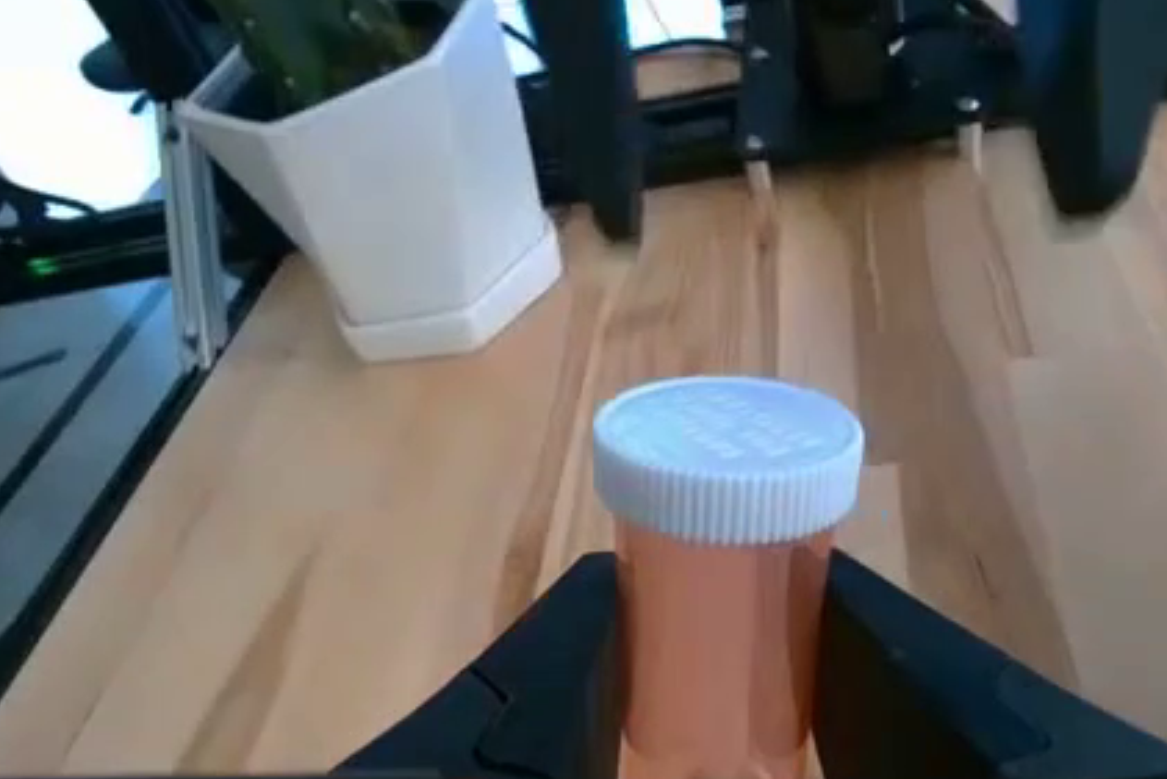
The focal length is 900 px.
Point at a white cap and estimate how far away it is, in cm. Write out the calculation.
Position in the image: (730, 450)
Edge pixels: (594, 461), (860, 461)
Span in the image = 860 - 594 = 266 px
Actual span ~ 2.6 cm
Distance from the camera = focal length * actual span / span in the image = 900 * 2.6 / 266 = 8.8 cm
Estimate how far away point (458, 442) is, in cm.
40.4
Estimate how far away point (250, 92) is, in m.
0.413
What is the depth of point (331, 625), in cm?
34.6
